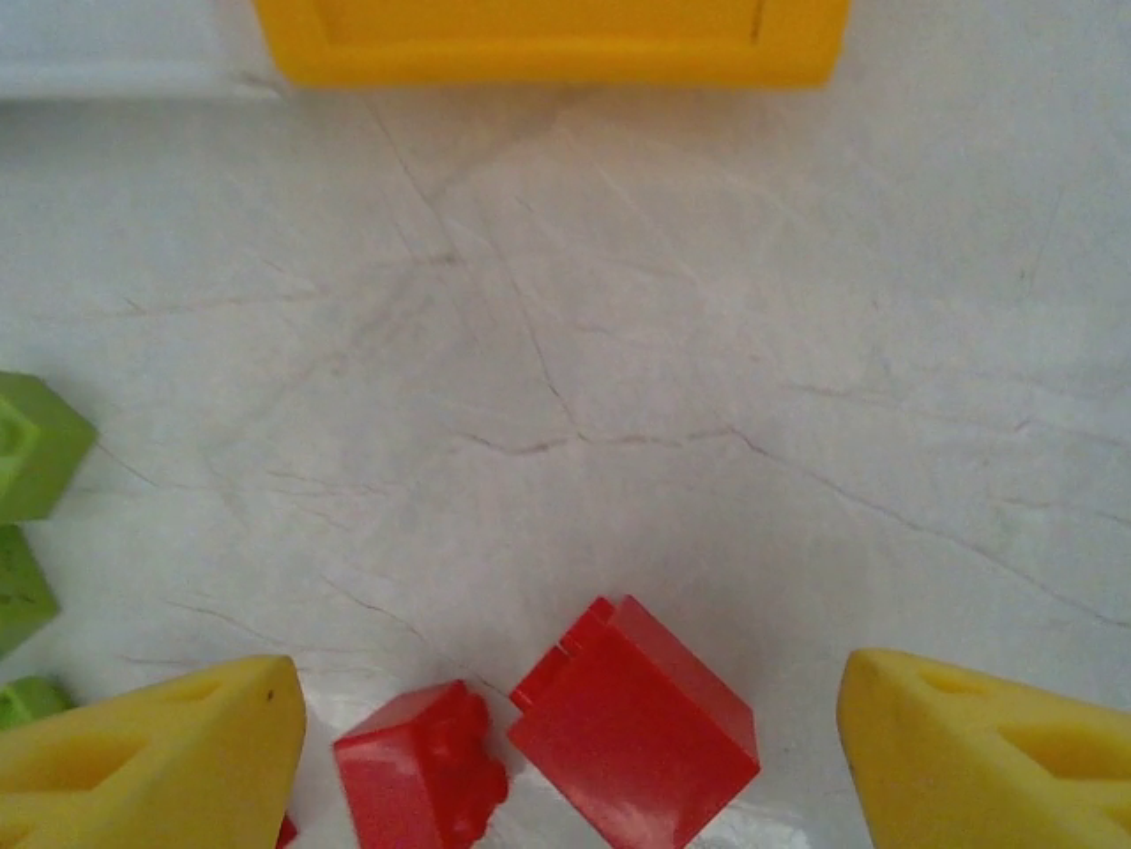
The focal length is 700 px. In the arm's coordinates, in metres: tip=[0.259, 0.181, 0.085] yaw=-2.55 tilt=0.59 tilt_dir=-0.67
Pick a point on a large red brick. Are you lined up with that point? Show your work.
Large red brick: at (633, 715)
Spot straight below the gripper: (612, 628)
Error right in the picture: about 0.003 m
Error up in the picture: about -0.017 m
Picture right, in the arm's axes = (cos(yaw), sin(yaw)) = (cos(-2.55), sin(-2.55)) = (-0.830, -0.558)
Picture up, in the arm's axes = (-sin(yaw), cos(yaw)) = (0.558, -0.830)
Move = error right * picture right + error up * picture up = 0.003 * (-0.830, -0.558) + (-0.017) * (0.558, -0.830) = (-0.012, 0.012) m
New position = tip + move = (0.259, 0.181) + (-0.012, 0.012) = (0.247, 0.193) m
Length of the move = sqrt((-0.012)^2 + 0.012^2) = 0.017 m
Lined up (within 0.02 m)? 0.017 < 0.02, so yes
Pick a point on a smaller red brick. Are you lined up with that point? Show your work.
Smaller red brick: at (421, 772)
Spot straight below the gripper: (612, 628)
Error right in the picture: about -0.040 m
Error up in the picture: about -0.031 m
Picture right, in the arm's axes = (cos(yaw), sin(yaw)) = (cos(-2.55), sin(-2.55)) = (-0.830, -0.558)
Picture up, in the arm's axes = (-sin(yaw), cos(yaw)) = (0.558, -0.830)
Move = error right * picture right + error up * picture up = -0.040 * (-0.830, -0.558) + (-0.031) * (0.558, -0.830) = (0.016, 0.048) m
New position = tip + move = (0.259, 0.181) + (0.016, 0.048) = (0.275, 0.229) m
Length of the move = sqrt(0.016^2 + 0.048^2) = 0.051 m
Lined up (within 0.02 m)? 0.051 >= 0.02, so no
